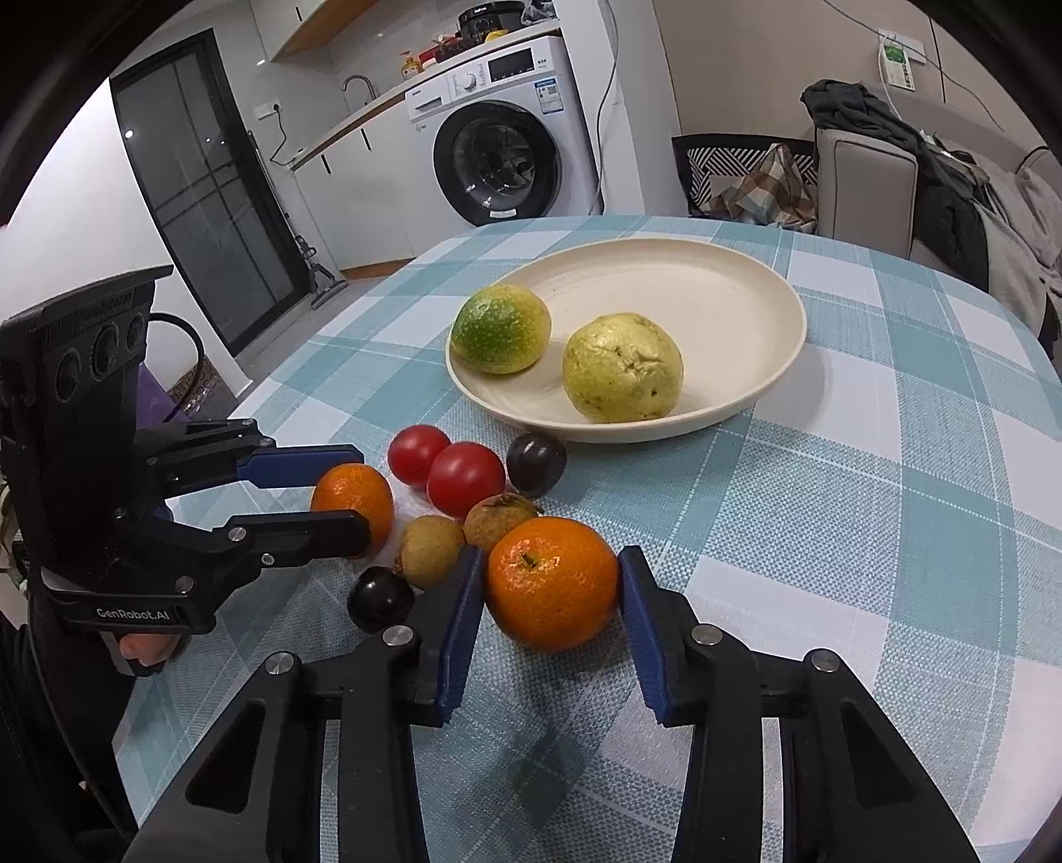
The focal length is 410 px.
Question: Let's figure out how wide the yellow guava at column 622, row 369 is. Report lengths in millimetres.
Answer: About 48 millimeters

Question: How much jaw opening does the green-yellow fruit at column 502, row 329 require? Report lengths in millimetres.
Answer: About 51 millimeters

Question: Which is at a greater distance from the camera, the washing machine at column 505, row 147 or the yellow guava at column 622, row 369?
Answer: The washing machine

Question: Give the depth of the green-yellow fruit at column 502, row 329 relative to the camera. Report lengths in millimetres.
Answer: About 193 millimeters

Question: Which is at a greater distance from the camera, the cream plate at column 731, row 279 or the blue-white checked cloth at column 897, row 498?
Answer: The cream plate

Question: What distance separates the chair at column 744, row 173 from the camera? Report lengths in millimetres.
Answer: About 1068 millimeters

